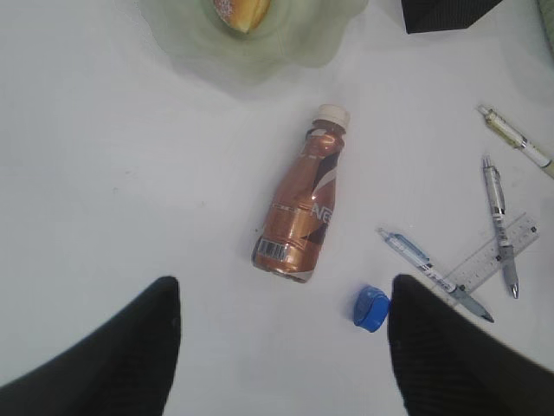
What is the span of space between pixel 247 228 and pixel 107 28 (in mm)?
233

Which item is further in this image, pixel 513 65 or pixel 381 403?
pixel 513 65

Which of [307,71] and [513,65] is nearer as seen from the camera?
[307,71]

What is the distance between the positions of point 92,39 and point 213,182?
17.7cm

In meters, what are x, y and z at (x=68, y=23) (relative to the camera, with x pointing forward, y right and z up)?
(0.406, -0.198, 0.161)

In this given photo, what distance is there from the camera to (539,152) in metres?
0.453

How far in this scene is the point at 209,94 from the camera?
1.374ft

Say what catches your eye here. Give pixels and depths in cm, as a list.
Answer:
- blue pencil sharpener [371,308]: 38.8 cm
- brown coffee bottle [299,221]: 36.4 cm

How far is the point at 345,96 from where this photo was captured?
0.438 m

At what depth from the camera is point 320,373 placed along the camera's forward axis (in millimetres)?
412

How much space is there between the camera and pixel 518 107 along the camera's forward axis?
0.463m

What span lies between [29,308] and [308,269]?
0.250 meters

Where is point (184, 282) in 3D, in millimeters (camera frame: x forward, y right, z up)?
(401, -87, -84)

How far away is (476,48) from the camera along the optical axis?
462mm

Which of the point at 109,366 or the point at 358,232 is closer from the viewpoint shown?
the point at 109,366

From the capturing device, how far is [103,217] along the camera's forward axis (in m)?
0.396

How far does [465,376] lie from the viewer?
0.250 feet

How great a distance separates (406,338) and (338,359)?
0.335 metres
